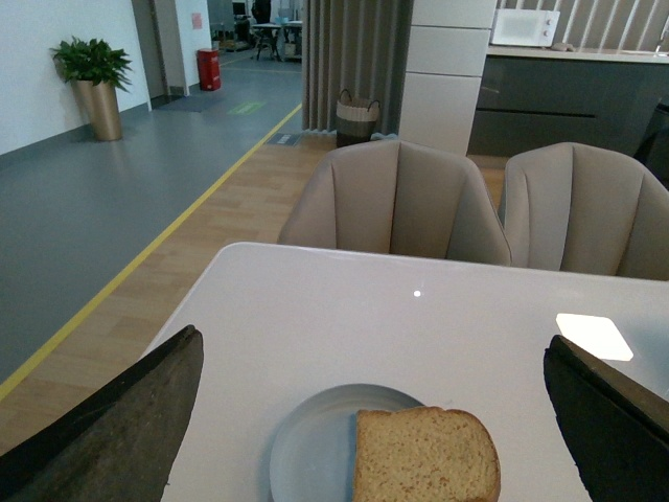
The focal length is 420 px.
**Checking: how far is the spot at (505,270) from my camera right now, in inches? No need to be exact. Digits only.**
33

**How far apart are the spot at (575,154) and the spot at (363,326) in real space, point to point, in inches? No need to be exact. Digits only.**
24

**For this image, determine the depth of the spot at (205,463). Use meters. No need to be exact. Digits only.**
0.44

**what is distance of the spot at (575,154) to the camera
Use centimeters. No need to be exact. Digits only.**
88

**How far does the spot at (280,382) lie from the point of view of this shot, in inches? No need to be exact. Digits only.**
21

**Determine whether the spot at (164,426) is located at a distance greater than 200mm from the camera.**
no

